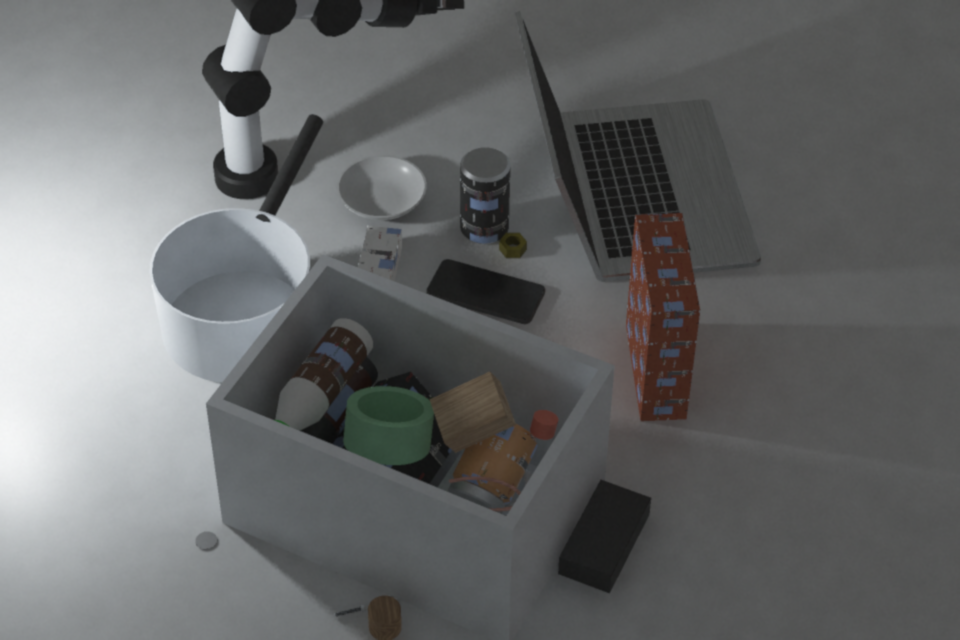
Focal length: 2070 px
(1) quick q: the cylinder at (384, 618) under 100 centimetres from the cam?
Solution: No.
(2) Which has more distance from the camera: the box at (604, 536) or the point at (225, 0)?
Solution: The point at (225, 0).
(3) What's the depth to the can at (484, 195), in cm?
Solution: 270 centimetres.
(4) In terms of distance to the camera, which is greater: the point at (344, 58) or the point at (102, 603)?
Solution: The point at (344, 58).
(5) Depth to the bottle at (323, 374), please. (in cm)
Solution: 237 centimetres.
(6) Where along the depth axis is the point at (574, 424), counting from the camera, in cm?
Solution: 228 centimetres.
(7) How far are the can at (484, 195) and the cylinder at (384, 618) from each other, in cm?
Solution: 63 centimetres.
